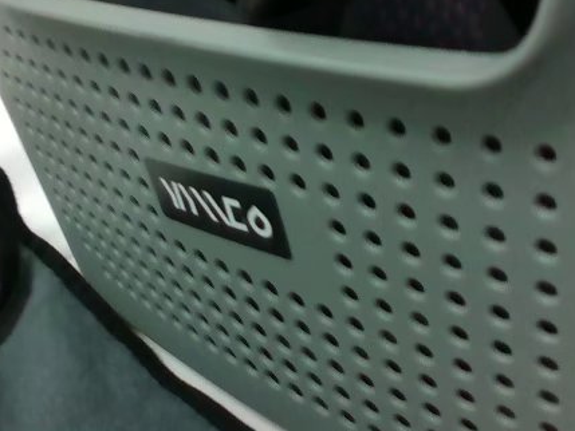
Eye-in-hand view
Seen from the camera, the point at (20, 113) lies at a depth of 30.4 cm.
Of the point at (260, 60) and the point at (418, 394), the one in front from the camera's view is the point at (260, 60).
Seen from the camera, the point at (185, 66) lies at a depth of 21.1 cm.
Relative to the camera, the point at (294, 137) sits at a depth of 19.8 cm.
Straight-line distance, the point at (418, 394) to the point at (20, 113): 18.1 cm.
